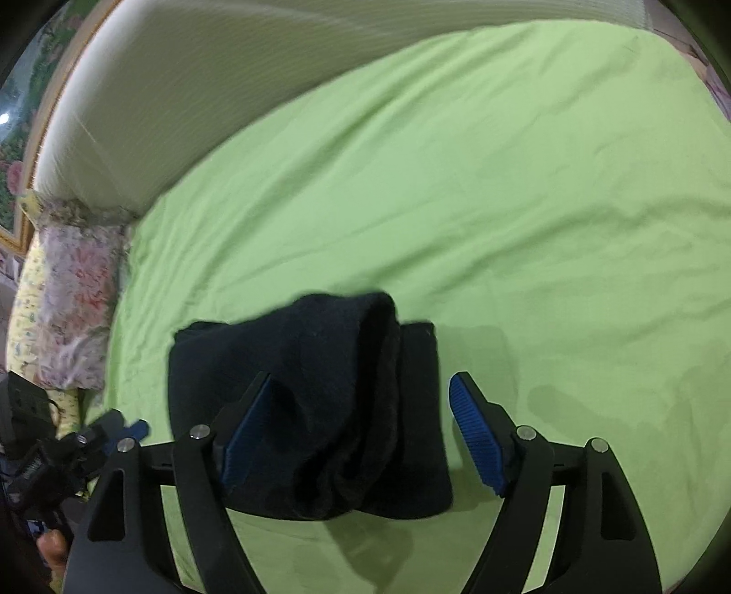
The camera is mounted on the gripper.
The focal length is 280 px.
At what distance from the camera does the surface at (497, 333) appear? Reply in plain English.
Looks like 18.4 cm.
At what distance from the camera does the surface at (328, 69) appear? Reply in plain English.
Looks like 26.9 cm.
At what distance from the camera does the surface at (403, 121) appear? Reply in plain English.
Looks like 24.4 cm.
